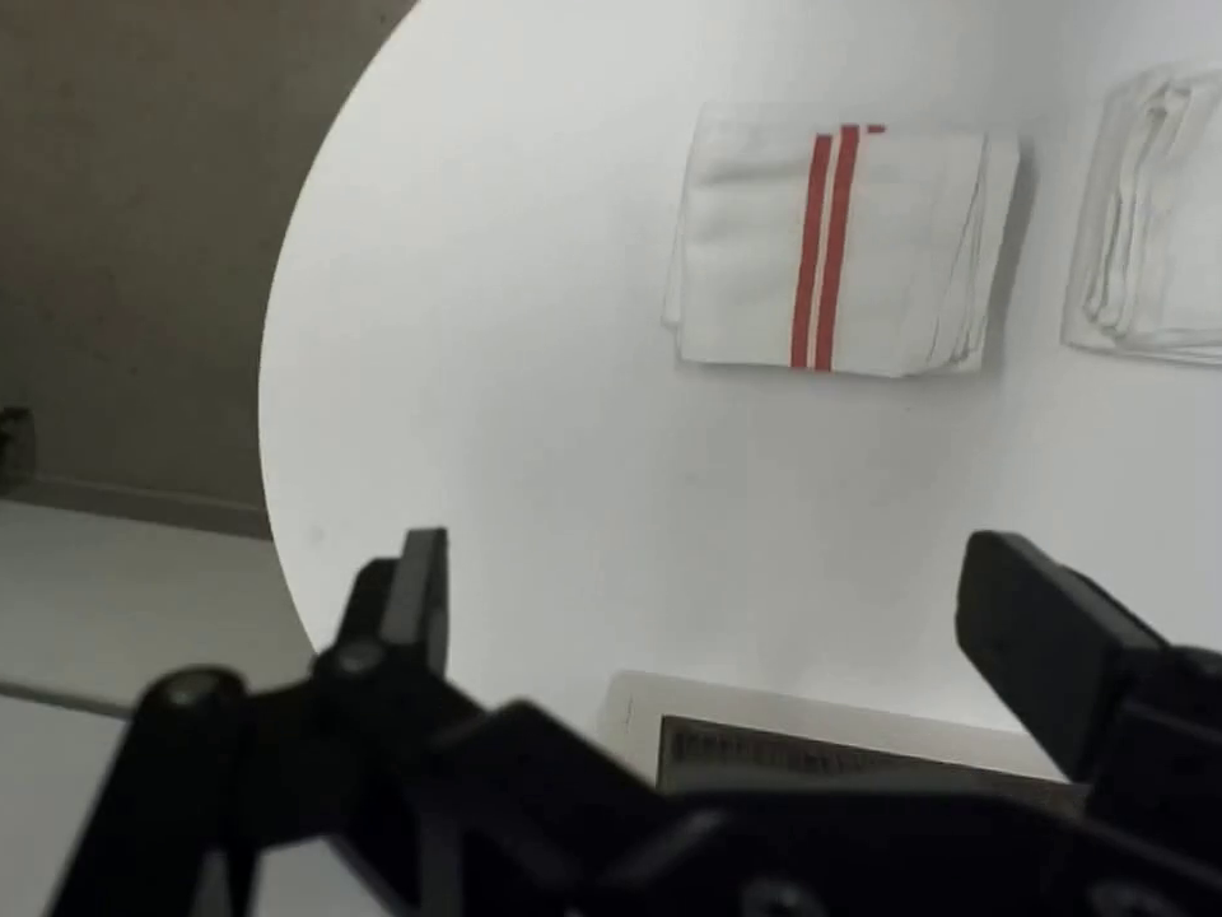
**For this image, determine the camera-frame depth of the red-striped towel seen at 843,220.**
I'd say 0.568 metres.

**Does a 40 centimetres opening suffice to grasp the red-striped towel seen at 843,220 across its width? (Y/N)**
Y

